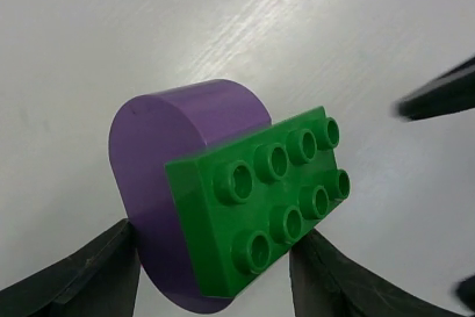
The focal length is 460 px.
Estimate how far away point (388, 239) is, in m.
0.38
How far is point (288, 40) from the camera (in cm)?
35.0
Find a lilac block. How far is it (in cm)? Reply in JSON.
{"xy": [162, 128], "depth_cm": 11.7}
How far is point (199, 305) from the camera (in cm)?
12.9
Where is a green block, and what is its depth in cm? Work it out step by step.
Location: (254, 193)
Endpoints: (243, 138), (285, 252)
Apparent size = sqrt((285 - 243)^2 + (252 - 138)^2) = 121 px
Real size: about 2.9 cm
Depth = focal length * real size / apparent size = 460 * 2.9 / 121 = 11.0 cm
